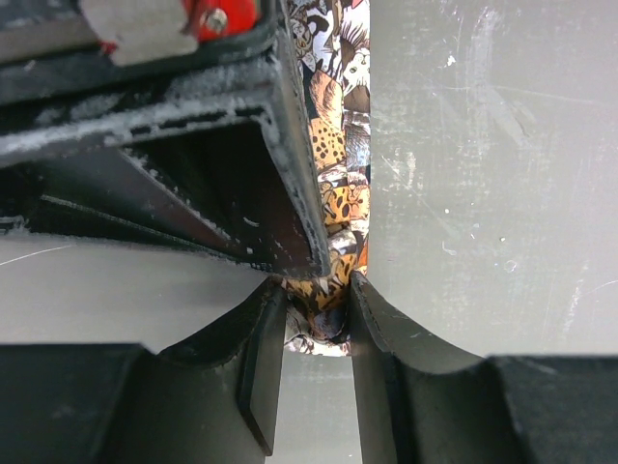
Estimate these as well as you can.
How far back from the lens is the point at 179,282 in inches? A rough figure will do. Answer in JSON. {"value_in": 6}
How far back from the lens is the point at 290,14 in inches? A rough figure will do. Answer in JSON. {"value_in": 5}
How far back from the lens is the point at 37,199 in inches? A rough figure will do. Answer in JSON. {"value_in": 3}
